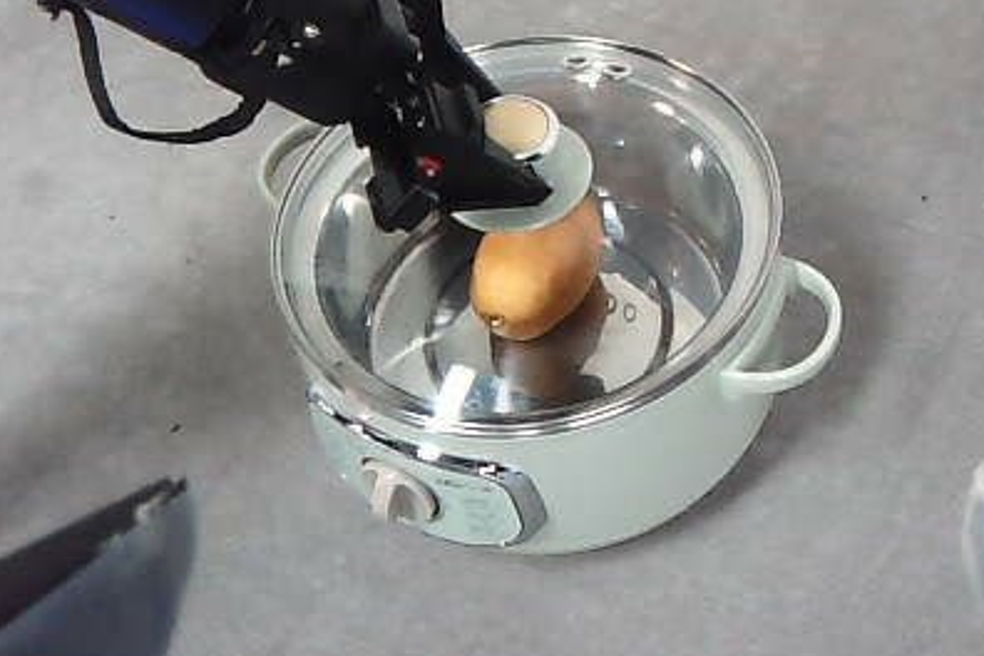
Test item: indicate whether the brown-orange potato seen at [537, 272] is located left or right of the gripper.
left
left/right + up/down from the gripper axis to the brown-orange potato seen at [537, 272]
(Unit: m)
left by 0.031, down by 0.116
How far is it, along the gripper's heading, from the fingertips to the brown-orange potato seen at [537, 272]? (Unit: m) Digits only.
0.397
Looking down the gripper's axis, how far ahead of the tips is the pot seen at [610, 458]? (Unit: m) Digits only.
0.306
